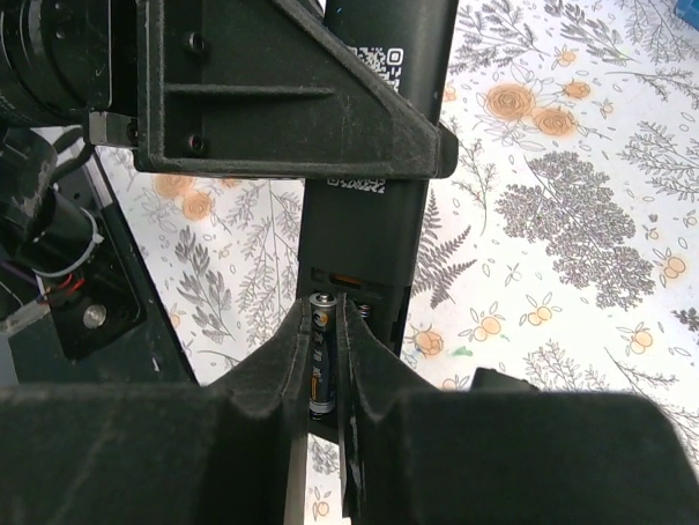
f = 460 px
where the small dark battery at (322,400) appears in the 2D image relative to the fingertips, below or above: below
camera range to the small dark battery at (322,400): 5.4 inches
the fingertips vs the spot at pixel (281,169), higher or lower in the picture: lower
